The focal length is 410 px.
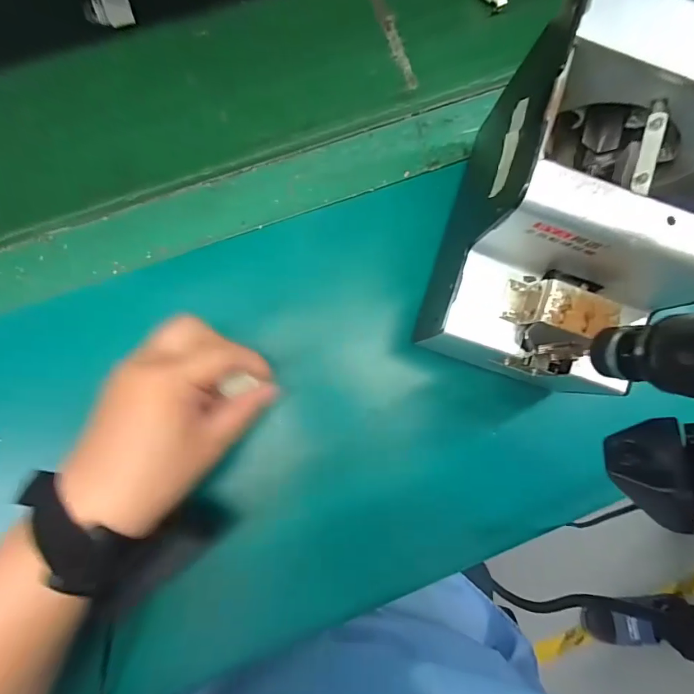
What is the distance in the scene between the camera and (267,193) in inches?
13.10

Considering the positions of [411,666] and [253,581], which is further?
[253,581]

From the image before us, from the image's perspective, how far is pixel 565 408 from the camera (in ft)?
1.056

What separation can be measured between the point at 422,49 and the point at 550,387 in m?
0.309

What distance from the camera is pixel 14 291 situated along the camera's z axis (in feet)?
1.025

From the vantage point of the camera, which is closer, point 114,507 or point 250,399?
point 114,507

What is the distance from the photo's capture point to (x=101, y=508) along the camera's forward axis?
0.655ft

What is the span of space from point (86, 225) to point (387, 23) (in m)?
0.307

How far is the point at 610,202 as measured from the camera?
195 millimetres

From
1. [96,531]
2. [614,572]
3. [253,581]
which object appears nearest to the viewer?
[96,531]

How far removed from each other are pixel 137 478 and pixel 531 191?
23.7 cm

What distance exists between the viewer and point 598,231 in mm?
198

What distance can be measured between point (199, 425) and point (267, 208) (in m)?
0.188

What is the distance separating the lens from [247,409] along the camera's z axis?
25.7cm

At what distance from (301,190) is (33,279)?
218 mm

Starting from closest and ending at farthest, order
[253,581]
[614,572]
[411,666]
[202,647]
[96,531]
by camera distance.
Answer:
[96,531], [411,666], [202,647], [253,581], [614,572]

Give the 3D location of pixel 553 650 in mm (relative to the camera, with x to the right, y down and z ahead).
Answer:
(479, 705, 928)

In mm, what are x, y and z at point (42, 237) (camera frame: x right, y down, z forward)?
(-231, -83, 313)

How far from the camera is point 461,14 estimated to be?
0.375 m

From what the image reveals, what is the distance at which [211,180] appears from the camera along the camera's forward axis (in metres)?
0.333

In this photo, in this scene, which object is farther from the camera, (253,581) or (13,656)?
(253,581)

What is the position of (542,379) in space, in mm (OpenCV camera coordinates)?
(159, 26, 333)

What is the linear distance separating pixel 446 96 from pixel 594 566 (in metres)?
0.628
